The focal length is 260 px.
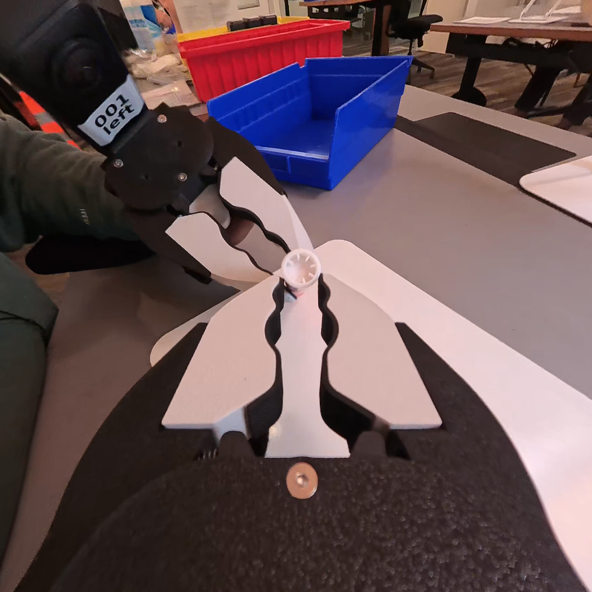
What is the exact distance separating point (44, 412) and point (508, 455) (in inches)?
11.61

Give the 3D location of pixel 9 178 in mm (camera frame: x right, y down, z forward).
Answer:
(-297, -122, 282)

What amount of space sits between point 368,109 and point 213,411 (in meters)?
0.443

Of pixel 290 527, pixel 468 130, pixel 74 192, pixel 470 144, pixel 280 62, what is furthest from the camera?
pixel 280 62

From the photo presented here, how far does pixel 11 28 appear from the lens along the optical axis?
92 millimetres

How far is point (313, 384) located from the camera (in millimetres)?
198

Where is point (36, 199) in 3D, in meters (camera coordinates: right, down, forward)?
(-0.278, -0.104, 0.292)

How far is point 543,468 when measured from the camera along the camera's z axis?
0.148 meters

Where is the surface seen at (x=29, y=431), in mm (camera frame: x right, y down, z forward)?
(-195, 99, 200)

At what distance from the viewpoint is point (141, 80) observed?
973mm

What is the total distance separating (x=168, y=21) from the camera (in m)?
1.166

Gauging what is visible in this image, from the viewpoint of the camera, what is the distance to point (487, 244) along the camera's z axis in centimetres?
27.2

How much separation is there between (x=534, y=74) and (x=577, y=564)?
2.418 m

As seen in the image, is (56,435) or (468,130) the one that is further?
(468,130)

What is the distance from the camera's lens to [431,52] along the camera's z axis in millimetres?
4216

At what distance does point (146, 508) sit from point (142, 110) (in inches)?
8.21

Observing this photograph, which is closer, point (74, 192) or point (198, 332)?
point (198, 332)

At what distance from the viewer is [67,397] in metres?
0.219

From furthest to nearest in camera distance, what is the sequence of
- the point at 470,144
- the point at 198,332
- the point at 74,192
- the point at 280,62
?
the point at 280,62
the point at 470,144
the point at 74,192
the point at 198,332

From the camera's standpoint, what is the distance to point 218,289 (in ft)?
0.906

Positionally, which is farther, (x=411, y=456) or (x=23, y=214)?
(x=23, y=214)

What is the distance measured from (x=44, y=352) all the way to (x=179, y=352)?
253 millimetres

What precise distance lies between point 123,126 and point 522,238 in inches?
14.34
